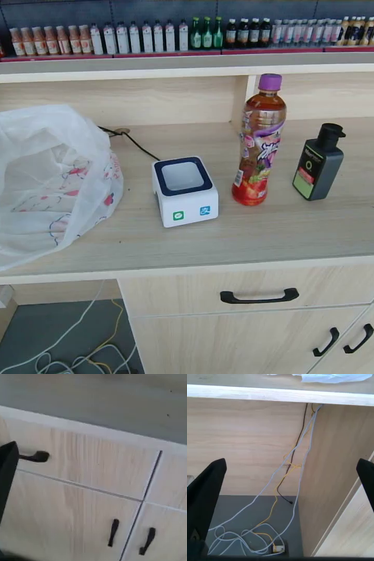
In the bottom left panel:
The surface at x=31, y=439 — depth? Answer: about 38.0cm
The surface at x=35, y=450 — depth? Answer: about 40.5cm
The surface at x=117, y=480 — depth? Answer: about 41.7cm
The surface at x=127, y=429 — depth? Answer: about 32.2cm
